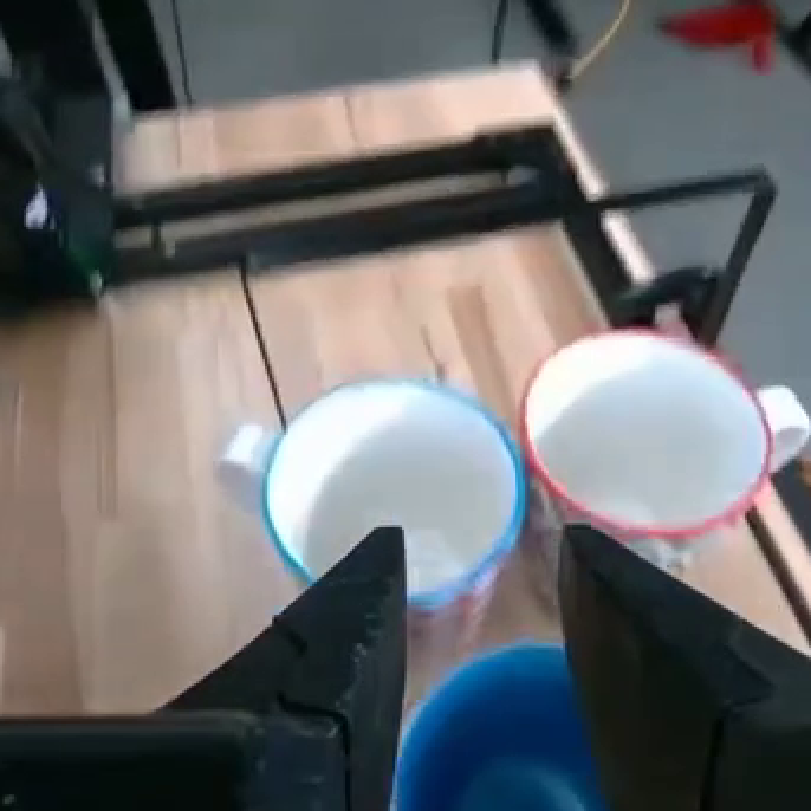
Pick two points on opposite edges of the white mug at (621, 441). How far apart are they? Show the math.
True size ≈ 8.3 cm
Edges: (520, 422), (771, 471)
Size in pixels = √((771 - 520)² + (471 - 422)²) = 256 px
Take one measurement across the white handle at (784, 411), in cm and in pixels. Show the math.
True size ≈ 2.6 cm
Edges: (780, 386), (793, 456)
Size in pixels = √((793 - 780)² + (456 - 386)²) = 71 px
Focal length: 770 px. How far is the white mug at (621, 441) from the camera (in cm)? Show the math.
Distance = focal length · true size / size in pixels = 770 · 8.3 / 256 = 25.0 cm
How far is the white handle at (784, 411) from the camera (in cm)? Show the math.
Distance = focal length · true size / size in pixels = 770 · 2.6 / 71 = 28.2 cm
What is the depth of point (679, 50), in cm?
219.1
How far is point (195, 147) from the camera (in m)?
0.58
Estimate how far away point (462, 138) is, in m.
0.57
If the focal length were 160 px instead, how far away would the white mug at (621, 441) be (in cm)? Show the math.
Distance = focal length · true size / size in pixels = 160 · 8.3 / 256 = 5.2 cm
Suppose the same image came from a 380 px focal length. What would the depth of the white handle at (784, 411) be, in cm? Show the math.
Distance = focal length · true size / size in pixels = 380 · 2.6 / 71 = 13.9 cm
